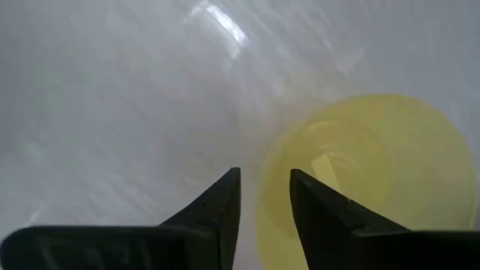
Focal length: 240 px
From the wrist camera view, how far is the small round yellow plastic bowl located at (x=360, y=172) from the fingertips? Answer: approximately 86 millimetres
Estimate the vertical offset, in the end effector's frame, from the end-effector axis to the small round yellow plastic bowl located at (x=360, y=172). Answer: down: 23 millimetres
